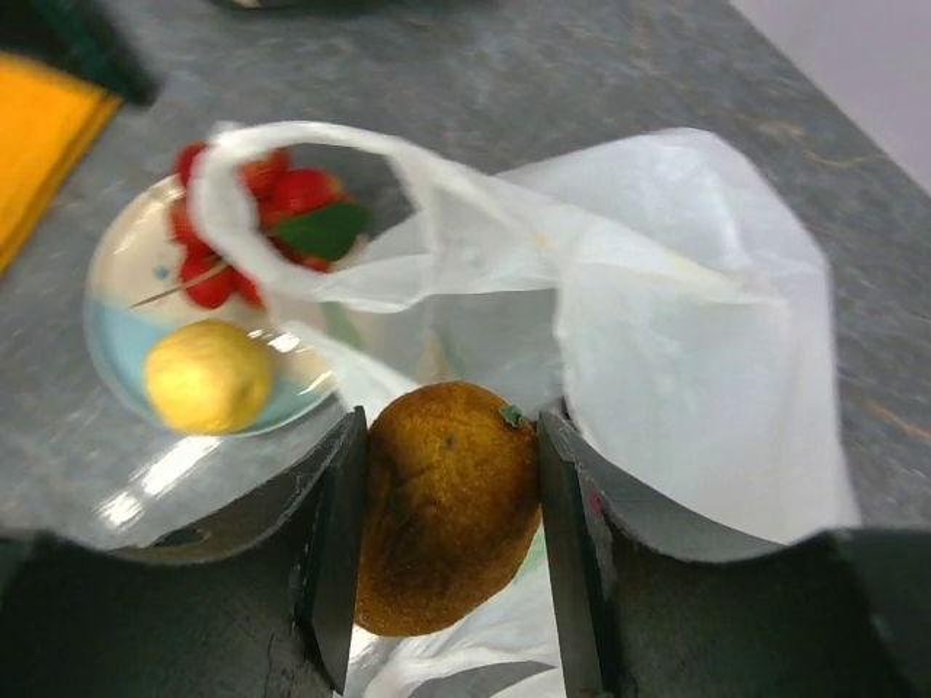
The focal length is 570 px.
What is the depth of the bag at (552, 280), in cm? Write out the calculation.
Actual span ~ 29.0 cm
Endpoints: (195, 173), (832, 364)
Span in pixels = sqrt((832 - 195)**2 + (364 - 173)**2) = 665 px
Depth = focal length * actual span / span in pixels = 570 * 29.0 / 665 = 24.9 cm
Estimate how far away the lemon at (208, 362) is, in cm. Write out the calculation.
Actual span ~ 7.1 cm
Endpoints: (208, 320), (208, 434)
Span in pixels = 434 - 320 = 114 px
Depth = focal length * actual span / span in pixels = 570 * 7.1 / 114 = 35.5 cm
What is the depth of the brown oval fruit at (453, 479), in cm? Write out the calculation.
Actual span ~ 6.0 cm
Endpoints: (443, 628), (460, 383)
Span in pixels = sqrt((460 - 443)**2 + (628 - 383)**2) = 246 px
Depth = focal length * actual span / span in pixels = 570 * 6.0 / 246 = 13.9 cm
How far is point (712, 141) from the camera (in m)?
0.313
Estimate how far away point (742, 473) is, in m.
0.251
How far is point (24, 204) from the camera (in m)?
0.419
